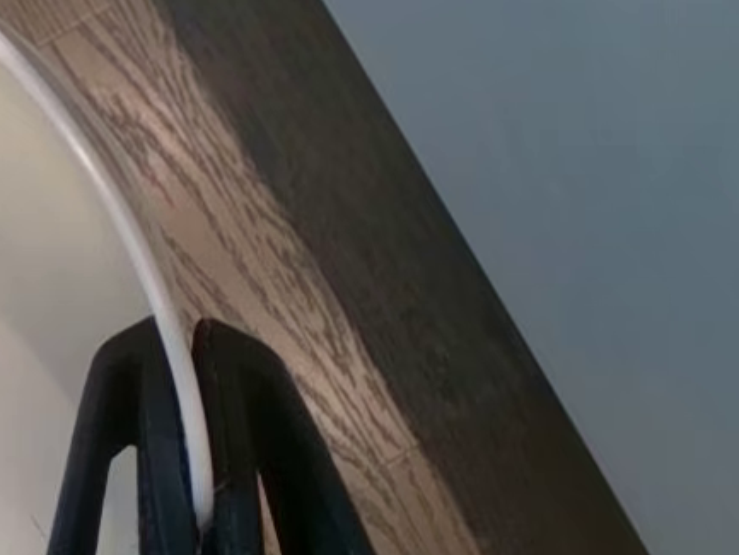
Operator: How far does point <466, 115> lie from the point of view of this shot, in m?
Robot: Maybe 0.497 meters.
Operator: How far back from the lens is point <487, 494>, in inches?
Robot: Around 26.7 inches.
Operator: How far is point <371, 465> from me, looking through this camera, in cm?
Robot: I'd estimate 66.0 centimeters.
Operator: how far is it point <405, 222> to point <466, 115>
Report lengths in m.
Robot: That's roughly 0.189 meters.
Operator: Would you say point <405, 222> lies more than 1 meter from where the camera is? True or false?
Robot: False
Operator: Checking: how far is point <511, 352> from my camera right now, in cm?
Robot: Roughly 68.9 centimeters.
